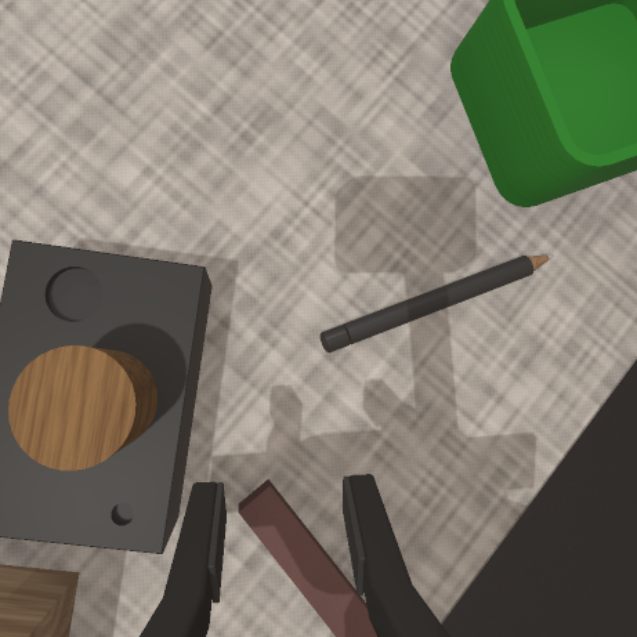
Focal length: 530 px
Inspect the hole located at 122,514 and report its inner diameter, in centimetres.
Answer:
0.7
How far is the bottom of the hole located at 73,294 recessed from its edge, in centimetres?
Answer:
0.4
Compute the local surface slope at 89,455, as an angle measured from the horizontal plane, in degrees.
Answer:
0
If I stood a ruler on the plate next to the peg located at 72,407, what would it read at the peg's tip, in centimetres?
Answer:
3.5
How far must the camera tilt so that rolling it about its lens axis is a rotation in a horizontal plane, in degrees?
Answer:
10
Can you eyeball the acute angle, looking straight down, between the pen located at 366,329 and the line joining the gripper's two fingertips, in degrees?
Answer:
18
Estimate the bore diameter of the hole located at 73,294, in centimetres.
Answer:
1.8
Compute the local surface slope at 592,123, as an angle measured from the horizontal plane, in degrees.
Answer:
0
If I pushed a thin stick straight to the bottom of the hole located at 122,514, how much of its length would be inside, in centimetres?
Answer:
0.4
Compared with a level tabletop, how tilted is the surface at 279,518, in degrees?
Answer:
0
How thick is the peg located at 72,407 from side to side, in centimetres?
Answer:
3.2
